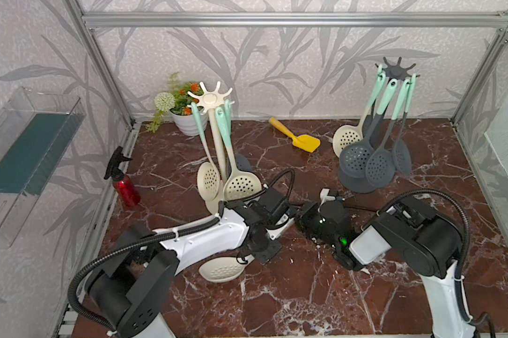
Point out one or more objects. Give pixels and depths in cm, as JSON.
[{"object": "dark grey utensil rack stand", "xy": [398, 71], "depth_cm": 77.2}]
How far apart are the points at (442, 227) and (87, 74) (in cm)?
101.7
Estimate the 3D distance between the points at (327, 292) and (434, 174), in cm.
51.7
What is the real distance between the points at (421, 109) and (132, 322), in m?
1.137
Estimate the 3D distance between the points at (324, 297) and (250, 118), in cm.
65.4
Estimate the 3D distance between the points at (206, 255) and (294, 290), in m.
0.379
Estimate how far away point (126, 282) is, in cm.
47.5
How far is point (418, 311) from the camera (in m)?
0.830
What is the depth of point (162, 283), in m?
0.455
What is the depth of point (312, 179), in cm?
107.0
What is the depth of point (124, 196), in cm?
98.6
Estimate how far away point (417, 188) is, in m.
1.056
